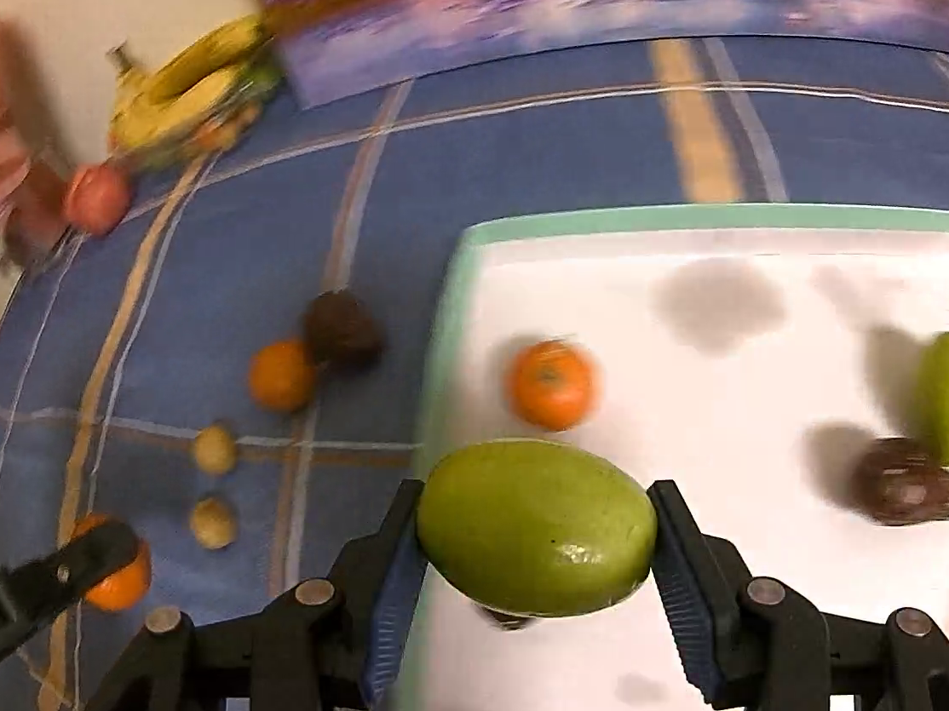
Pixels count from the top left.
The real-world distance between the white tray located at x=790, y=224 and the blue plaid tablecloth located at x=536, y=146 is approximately 15cm.
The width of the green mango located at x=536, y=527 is 5cm.
